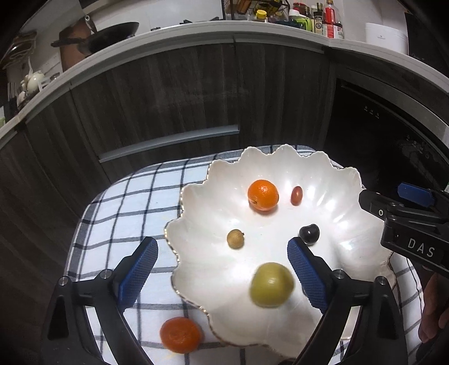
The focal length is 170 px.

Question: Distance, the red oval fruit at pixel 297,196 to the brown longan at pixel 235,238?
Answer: 12.0 centimetres.

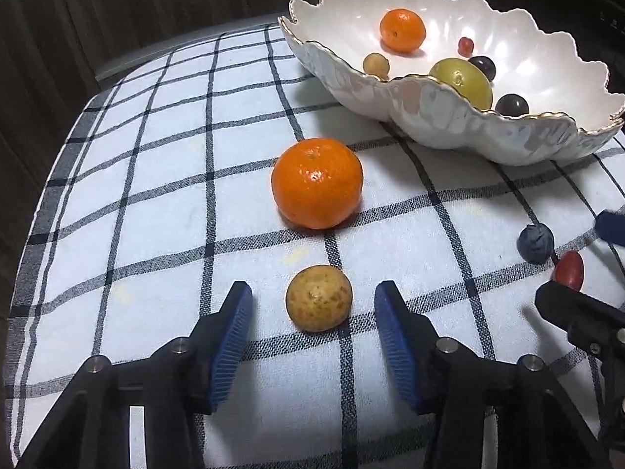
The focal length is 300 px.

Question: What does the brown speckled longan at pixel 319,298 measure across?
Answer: 2.5 centimetres.

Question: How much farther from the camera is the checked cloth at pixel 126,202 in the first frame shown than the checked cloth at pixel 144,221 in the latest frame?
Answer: 14.0 centimetres.

